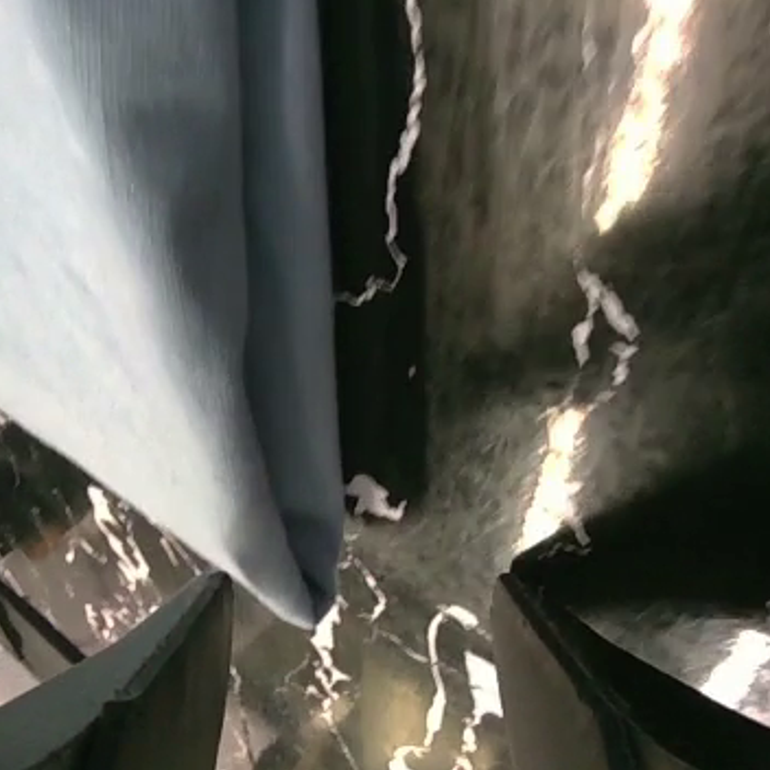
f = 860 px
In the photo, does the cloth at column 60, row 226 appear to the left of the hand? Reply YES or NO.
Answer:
YES
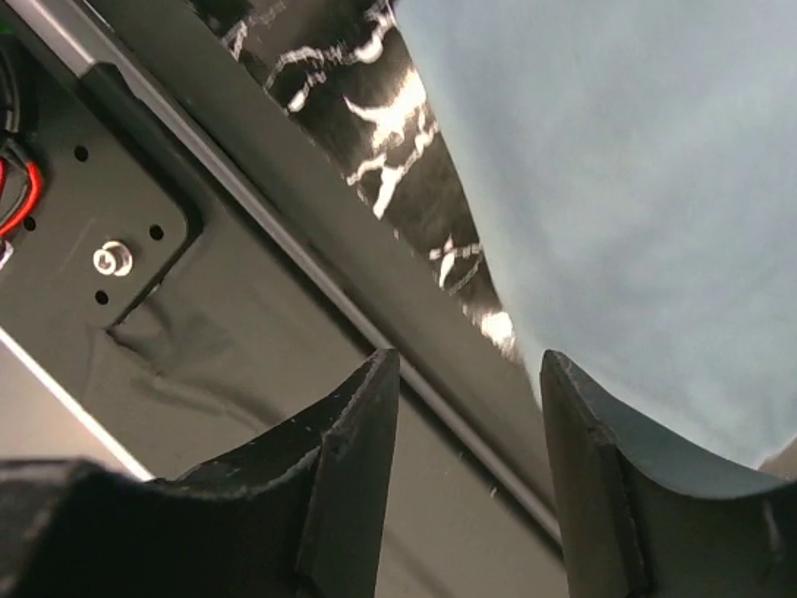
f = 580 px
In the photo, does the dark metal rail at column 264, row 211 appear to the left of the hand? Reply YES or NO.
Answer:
YES
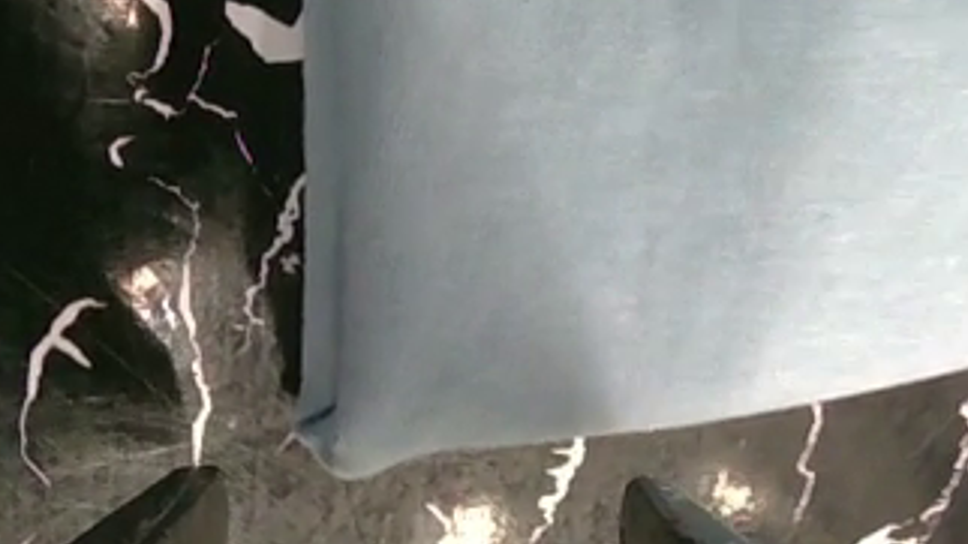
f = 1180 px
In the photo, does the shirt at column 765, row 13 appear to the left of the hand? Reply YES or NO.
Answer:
NO
